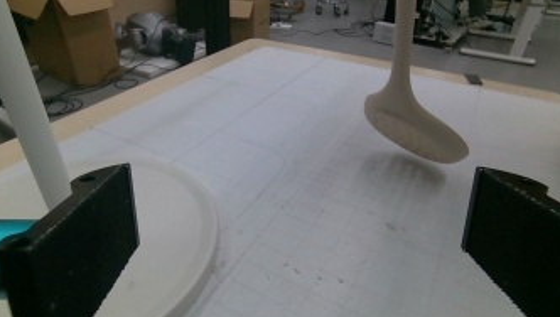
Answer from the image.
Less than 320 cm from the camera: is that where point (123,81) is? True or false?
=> True.
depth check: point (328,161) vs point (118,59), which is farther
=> point (118,59)
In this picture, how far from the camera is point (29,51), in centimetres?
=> 227.5
